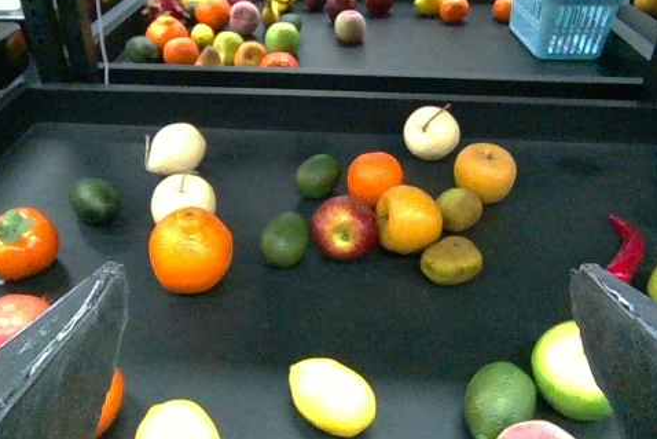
If image x increased to the left instead, would the x of the red chili at (626, 247) minus the x of the bright yellow oval lemon at (330, 397) be negative or positive? Answer in JSON. -> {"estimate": "negative"}
If the gripper drifted off the bright yellow oval lemon at (330, 397) and ended up over the red chili at (626, 247), which way did it drift, left or right? Answer in JSON. -> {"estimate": "right"}
